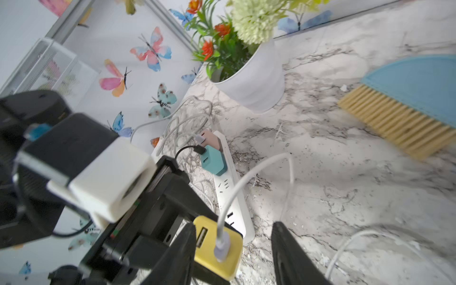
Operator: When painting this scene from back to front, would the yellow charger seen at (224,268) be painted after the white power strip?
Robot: yes
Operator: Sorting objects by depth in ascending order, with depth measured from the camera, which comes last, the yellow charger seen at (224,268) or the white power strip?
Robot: the white power strip
